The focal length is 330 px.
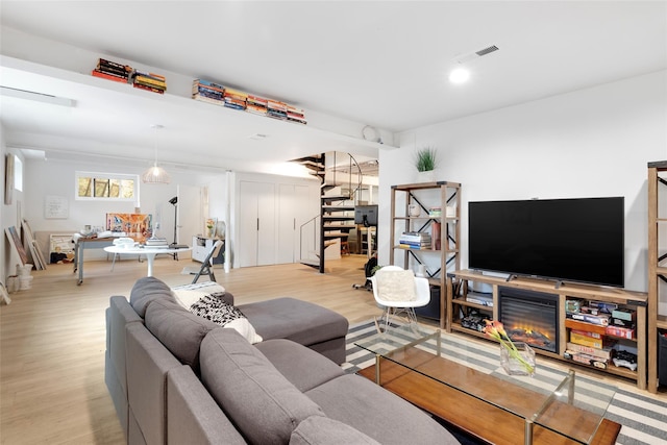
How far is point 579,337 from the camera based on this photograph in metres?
2.80

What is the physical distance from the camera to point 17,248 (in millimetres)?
5363

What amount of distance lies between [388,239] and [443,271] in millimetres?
1506

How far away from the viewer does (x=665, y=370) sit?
2348mm

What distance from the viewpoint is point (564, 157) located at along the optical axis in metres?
3.35

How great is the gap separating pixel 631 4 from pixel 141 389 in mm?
3387

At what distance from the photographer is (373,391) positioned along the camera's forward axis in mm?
1543

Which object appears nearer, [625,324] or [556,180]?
[625,324]

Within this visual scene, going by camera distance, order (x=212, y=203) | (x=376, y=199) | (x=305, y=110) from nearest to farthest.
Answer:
(x=305, y=110)
(x=212, y=203)
(x=376, y=199)

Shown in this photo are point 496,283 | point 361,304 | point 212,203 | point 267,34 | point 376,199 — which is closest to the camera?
point 267,34

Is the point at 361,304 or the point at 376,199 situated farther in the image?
the point at 376,199

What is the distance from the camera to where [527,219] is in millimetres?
3273

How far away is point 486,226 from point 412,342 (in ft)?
6.03

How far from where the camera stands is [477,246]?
3.64m

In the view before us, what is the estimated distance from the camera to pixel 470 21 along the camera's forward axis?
2.16 metres

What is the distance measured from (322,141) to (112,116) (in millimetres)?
2865

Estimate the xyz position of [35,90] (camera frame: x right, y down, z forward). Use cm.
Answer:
(-291, -129, 320)

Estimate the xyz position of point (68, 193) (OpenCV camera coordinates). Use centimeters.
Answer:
(-650, -72, 803)

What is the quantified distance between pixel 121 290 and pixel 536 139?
617 centimetres

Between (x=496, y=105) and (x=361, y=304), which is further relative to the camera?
(x=361, y=304)

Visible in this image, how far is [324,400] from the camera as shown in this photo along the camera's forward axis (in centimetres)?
146

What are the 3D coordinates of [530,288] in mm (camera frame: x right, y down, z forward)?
(1817, 604, 3014)

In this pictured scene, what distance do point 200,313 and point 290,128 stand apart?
261cm
